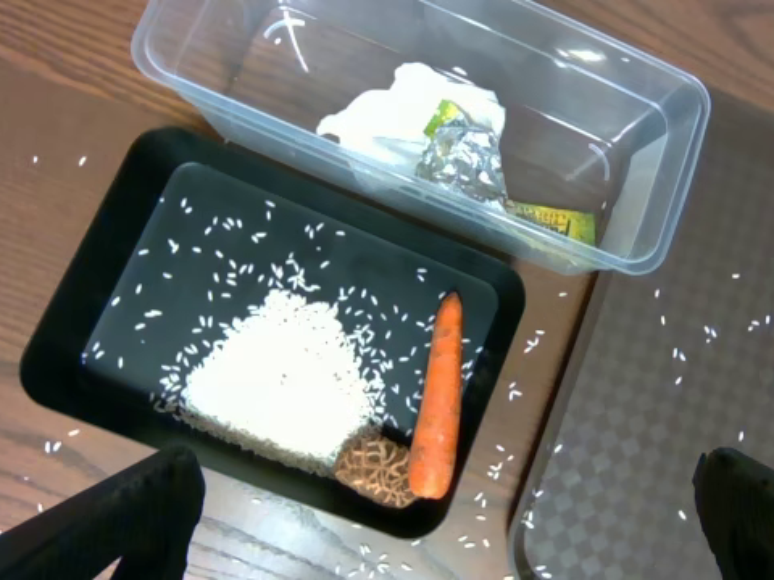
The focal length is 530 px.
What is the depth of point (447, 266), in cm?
38.0
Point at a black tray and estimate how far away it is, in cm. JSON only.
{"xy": [179, 168], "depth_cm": 36.3}
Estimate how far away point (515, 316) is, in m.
0.369
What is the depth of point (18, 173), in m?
0.357
